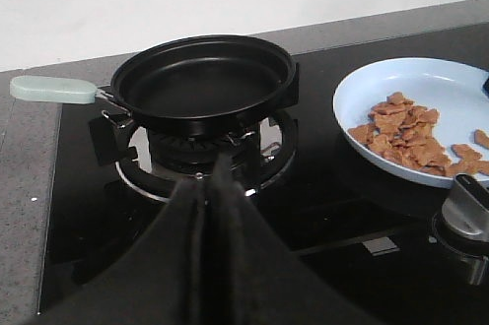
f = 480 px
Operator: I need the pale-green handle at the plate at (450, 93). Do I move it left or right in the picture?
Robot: right
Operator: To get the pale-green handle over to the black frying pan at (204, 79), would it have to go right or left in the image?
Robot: right
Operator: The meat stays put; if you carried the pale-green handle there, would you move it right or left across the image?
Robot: right
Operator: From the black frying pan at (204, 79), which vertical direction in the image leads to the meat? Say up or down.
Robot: down
